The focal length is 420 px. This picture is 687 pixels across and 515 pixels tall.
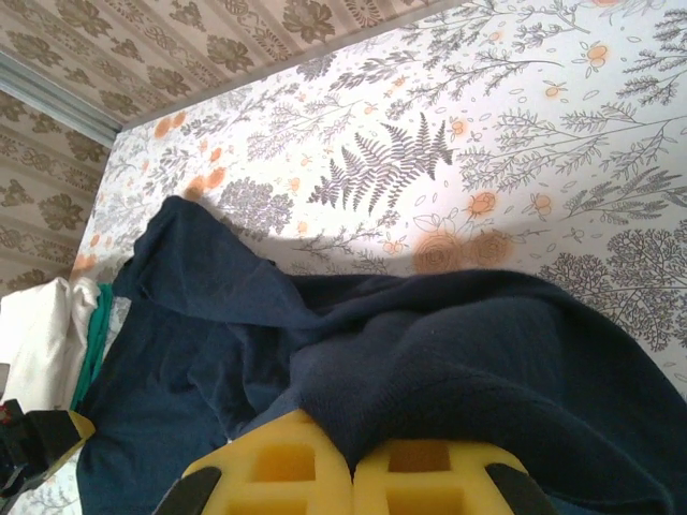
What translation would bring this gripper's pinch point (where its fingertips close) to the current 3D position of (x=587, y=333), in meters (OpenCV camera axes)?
(0.137, 0.008, 0.146)

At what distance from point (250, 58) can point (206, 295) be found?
14.20 inches

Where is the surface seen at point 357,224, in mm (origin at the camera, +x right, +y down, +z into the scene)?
(11, -31, 399)

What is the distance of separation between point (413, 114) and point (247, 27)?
0.282 meters

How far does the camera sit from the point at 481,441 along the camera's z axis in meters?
0.069

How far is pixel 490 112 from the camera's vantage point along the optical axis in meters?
0.362

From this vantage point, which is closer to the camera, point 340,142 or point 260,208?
point 340,142

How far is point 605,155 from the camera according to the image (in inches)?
11.81

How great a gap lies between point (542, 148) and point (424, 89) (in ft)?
0.451

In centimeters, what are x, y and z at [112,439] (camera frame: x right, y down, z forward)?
(-25.7, 20.0, 45.4)

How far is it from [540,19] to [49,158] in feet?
2.564

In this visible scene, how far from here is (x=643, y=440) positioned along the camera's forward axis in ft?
0.729

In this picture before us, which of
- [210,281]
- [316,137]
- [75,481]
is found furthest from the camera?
[75,481]

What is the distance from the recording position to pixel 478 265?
32.4 centimetres

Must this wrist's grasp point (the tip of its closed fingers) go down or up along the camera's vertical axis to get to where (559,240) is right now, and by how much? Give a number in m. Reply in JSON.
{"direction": "up", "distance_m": 0.047}

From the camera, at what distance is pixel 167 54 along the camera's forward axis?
1.987 ft

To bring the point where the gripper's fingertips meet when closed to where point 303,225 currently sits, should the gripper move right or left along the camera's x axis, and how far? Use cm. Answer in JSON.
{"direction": "left", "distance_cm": 4.6}

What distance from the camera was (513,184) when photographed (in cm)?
33.0

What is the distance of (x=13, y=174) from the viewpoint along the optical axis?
680 millimetres

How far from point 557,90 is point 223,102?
0.441m

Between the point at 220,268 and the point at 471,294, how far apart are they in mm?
269

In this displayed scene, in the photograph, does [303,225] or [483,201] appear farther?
[303,225]

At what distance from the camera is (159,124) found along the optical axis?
678 mm

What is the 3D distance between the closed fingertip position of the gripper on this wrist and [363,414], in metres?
0.017

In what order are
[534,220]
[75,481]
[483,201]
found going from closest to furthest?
[534,220] → [483,201] → [75,481]

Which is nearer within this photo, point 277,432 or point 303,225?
point 277,432

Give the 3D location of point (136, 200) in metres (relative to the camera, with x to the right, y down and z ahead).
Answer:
(-0.321, -0.087, 0.638)
